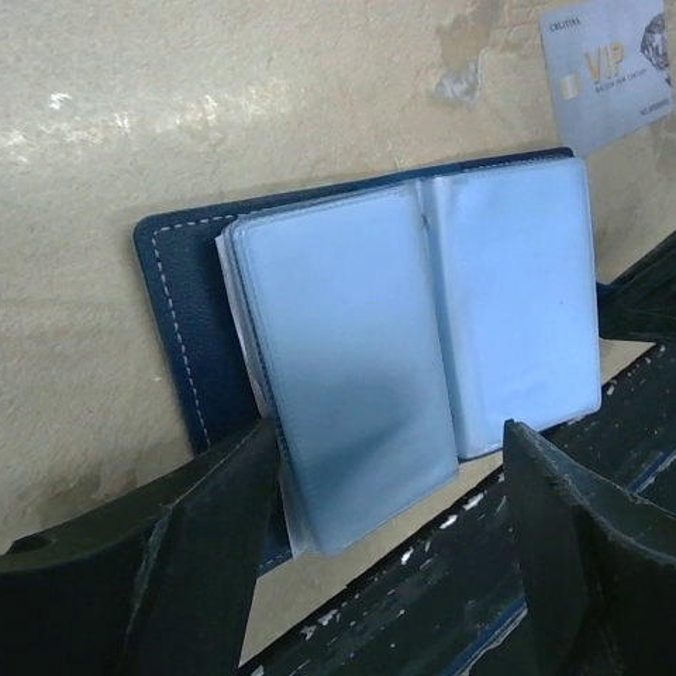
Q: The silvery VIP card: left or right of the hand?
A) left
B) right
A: B
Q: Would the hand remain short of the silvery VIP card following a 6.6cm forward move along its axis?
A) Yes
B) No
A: A
